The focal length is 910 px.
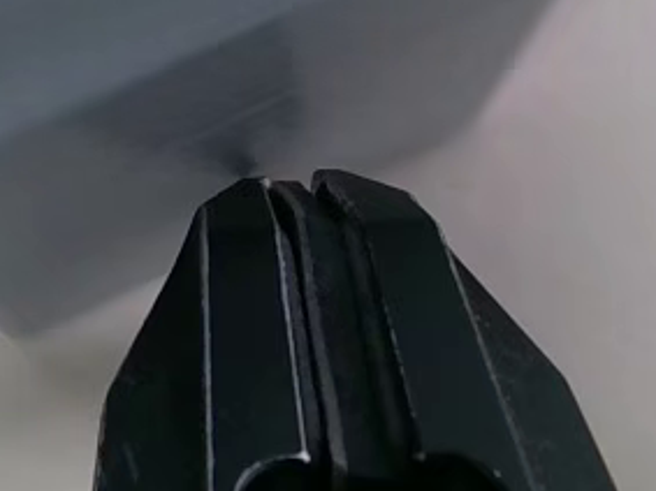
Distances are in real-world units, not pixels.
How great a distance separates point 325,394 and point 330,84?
0.03 metres

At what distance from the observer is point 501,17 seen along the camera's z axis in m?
0.09

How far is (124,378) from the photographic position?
71mm

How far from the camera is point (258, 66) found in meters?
0.08

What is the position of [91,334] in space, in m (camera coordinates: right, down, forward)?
(-0.031, 0.012, 0.116)

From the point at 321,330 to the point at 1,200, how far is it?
0.03 m

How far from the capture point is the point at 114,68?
0.07m

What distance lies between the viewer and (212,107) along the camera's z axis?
8.1 cm

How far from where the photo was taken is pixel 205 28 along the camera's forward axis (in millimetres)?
71

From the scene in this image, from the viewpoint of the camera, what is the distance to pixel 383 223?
0.278ft

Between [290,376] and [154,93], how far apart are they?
0.03m

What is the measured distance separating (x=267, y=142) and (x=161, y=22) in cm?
2.3

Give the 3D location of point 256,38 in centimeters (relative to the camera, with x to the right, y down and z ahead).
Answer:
(-0.6, -1.7, 7.4)

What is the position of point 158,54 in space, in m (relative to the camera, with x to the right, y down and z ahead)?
(-0.013, -0.015, 0.070)

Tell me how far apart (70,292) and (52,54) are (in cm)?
4.4

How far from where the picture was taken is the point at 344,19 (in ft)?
0.26

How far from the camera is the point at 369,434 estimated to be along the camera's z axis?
0.06 meters

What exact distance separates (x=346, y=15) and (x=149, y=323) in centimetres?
3.1
